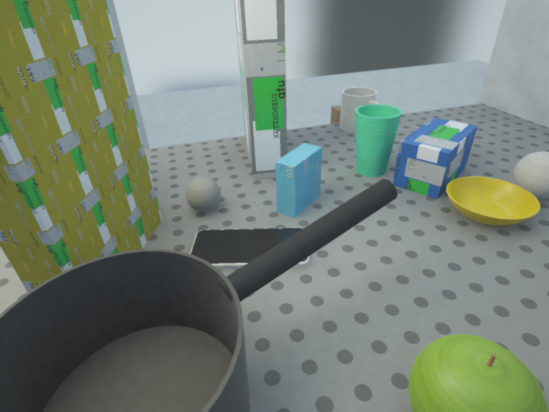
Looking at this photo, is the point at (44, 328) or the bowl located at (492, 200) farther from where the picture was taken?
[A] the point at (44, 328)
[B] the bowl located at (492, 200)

B

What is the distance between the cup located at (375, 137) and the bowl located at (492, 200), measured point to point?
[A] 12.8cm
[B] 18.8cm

B

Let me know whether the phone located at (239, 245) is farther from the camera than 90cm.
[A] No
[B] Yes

A

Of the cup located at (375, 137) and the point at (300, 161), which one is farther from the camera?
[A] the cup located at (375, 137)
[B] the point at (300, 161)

A

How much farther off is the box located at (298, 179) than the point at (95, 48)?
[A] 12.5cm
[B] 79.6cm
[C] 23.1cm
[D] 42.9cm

A

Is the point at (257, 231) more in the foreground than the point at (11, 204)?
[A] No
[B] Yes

A

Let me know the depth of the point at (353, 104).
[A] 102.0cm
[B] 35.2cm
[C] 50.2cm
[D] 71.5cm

D

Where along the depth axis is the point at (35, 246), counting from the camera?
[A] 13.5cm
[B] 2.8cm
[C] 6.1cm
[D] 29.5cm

D

